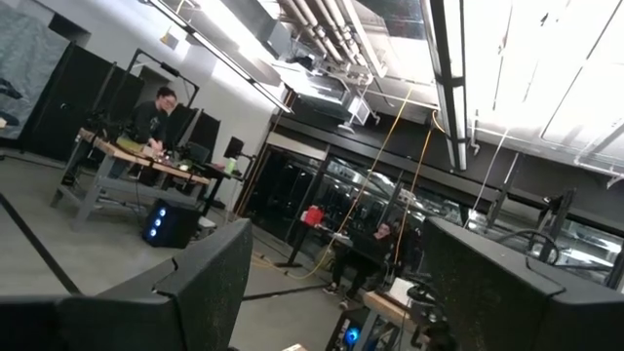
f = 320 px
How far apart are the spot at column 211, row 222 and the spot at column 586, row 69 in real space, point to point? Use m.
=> about 4.877 m
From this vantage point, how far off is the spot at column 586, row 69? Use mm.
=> about 2805 mm
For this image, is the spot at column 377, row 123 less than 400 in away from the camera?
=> yes
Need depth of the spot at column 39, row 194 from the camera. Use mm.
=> about 3483 mm
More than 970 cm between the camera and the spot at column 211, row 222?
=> no
